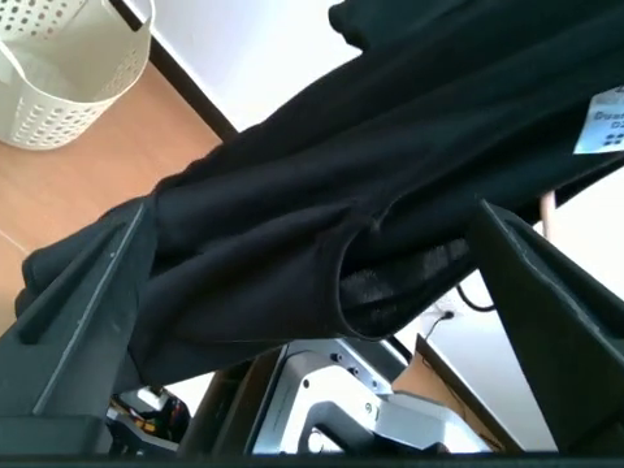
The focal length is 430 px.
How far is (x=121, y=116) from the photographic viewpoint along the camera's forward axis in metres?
1.341

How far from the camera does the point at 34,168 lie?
1.081 metres

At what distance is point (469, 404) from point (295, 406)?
8.001 feet

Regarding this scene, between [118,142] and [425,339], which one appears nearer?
[118,142]

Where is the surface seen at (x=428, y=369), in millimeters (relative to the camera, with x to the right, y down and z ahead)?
(612, 721, 2274)

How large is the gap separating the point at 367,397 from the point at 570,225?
4.686 ft

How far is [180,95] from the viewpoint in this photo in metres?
1.568

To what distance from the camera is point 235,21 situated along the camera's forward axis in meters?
1.397

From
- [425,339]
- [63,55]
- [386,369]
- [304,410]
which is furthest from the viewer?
[425,339]

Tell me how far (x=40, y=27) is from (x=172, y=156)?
0.524m

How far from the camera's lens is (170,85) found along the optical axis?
1.554 meters

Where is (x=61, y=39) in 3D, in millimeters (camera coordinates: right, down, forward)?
(-708, -551, 1141)

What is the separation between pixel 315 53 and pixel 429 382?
5.651 ft

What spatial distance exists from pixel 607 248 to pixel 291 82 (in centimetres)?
127.7

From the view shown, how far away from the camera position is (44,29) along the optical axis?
109.7 centimetres

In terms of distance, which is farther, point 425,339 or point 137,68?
point 425,339

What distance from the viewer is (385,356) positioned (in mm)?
460

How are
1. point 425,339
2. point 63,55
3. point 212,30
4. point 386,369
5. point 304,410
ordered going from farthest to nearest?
point 425,339, point 212,30, point 63,55, point 386,369, point 304,410

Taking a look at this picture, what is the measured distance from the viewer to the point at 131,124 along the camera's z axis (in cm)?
136.4

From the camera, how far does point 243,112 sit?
161.0cm

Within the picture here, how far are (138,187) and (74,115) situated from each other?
1.289 ft

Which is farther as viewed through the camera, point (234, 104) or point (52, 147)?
point (234, 104)

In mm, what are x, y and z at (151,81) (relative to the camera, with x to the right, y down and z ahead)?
(-580, -552, 1484)
